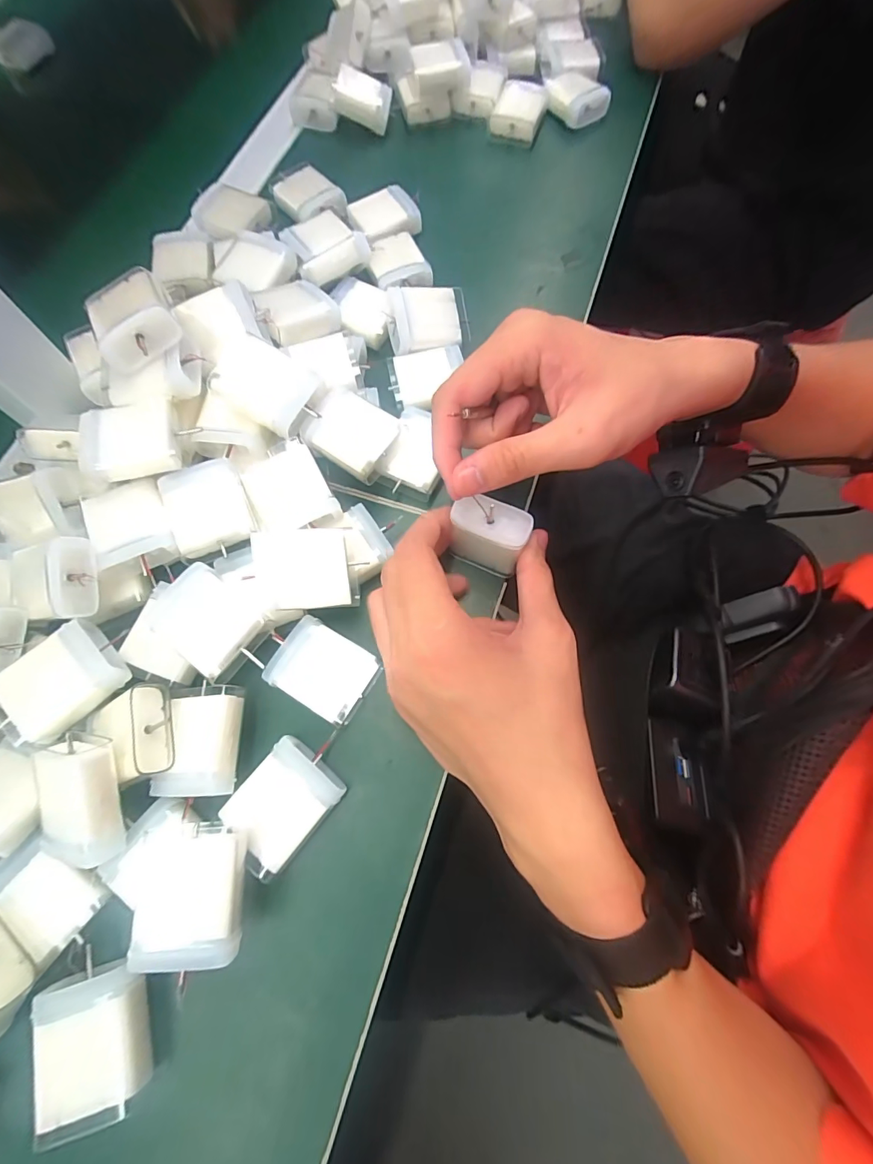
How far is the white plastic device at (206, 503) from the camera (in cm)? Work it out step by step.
Edges: (189, 467), (217, 551)
Real size ≈ 5.0 cm
Apparent size = sqrt((217 - 189)^2 + (551 - 467)^2) = 89 px
Focal length ≈ 450 px
Distance from the camera = focal length * real size / apparent size = 450 * 5.0 / 89 = 25.3 cm
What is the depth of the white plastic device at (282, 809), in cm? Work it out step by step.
Edges: (330, 770), (247, 866)
Real size ≈ 6.2 cm
Apparent size = sqrt((330 - 247)^2 + (866 - 770)^2) = 127 px
Distance from the camera = focal length * real size / apparent size = 450 * 6.2 / 127 = 22.0 cm
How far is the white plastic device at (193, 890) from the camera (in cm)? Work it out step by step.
Edges: (199, 824), (199, 971)
Real size ≈ 6.4 cm
Apparent size = 971 - 824 = 147 px
Distance from the camera = focal length * real size / apparent size = 450 * 6.4 / 147 = 19.6 cm
